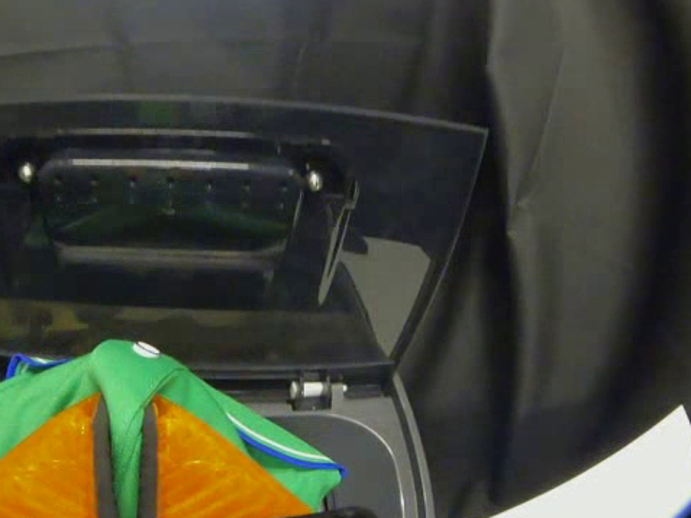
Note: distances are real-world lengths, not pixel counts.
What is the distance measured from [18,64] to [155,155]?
0.608 metres

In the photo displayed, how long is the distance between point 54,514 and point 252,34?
2.600 ft

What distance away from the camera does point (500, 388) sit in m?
0.909

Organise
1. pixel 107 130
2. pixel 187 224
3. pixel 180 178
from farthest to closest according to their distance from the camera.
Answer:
pixel 187 224, pixel 180 178, pixel 107 130

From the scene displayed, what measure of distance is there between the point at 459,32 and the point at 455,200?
71.0 cm

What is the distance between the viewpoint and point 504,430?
89.3 centimetres

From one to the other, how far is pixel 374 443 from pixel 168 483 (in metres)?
0.248

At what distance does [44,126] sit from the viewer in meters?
0.185

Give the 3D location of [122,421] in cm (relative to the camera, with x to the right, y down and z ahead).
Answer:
(-5.5, 5.2, 11.1)

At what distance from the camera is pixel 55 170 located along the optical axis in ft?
0.642

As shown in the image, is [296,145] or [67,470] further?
[296,145]

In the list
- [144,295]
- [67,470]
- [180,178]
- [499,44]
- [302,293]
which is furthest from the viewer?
[499,44]

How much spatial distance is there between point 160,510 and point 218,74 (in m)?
0.765

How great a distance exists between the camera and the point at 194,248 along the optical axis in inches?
10.04

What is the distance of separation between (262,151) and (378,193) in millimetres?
73

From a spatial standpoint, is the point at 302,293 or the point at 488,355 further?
the point at 488,355

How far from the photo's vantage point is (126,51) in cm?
62.4

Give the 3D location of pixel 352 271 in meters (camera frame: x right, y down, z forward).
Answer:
(0.005, 0.009, 0.298)

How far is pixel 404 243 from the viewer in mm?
297

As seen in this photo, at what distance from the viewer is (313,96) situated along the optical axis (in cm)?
79.7

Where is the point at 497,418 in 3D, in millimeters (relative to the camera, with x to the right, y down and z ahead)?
(355, 372, 916)

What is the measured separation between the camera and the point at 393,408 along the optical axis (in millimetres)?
340

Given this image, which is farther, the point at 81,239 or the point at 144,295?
the point at 144,295
